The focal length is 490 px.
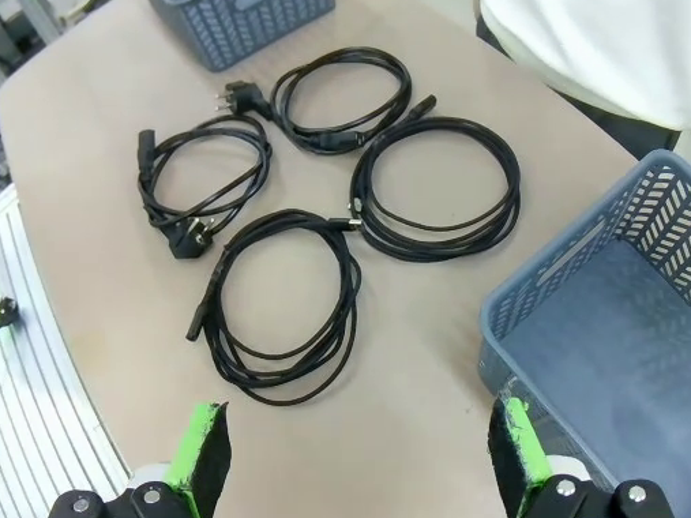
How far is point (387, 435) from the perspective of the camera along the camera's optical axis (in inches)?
15.40

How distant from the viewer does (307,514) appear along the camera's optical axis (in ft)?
1.218

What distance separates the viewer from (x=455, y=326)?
0.422m

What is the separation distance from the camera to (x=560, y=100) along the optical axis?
513 mm

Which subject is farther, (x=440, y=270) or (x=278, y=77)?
(x=278, y=77)

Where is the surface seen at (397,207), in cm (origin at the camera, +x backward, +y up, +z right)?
(-48.0, 5.0, 5.1)

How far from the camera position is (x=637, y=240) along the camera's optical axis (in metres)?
0.412

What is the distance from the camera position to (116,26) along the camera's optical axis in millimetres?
701

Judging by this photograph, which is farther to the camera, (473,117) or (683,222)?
(473,117)

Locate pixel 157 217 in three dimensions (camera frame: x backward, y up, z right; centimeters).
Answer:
(-49.6, 4.5, -19.9)

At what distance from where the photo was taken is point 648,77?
1.401ft

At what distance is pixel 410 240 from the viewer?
0.454 m

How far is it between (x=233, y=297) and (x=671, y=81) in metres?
0.503

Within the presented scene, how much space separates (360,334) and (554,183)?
249 millimetres

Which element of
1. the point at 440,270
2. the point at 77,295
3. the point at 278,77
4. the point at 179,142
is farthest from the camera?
the point at 278,77

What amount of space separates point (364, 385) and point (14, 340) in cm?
58.9

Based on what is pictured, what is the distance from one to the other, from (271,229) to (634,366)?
14.31 inches

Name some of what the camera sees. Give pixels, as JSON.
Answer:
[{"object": "cable", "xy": [286, 306]}]
